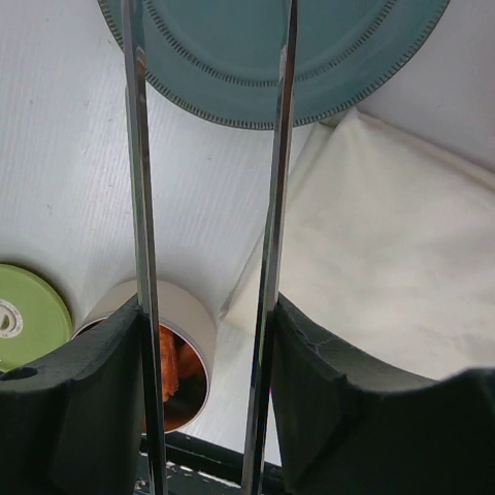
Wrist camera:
How far must the arm move sideways so the gripper is aligned with the lime-green lid @ (10,319), in centimeters?
left 18.2
What is the Euclidean distance from the gripper fingertips to the grey-blue plate @ (211,48), in centimeters?
18.8
After a 6 cm push forward along its pointing axis, is the end effector still shy of the lime-green lid @ (10,319)? Write 1 for yes and 0 for no.
1
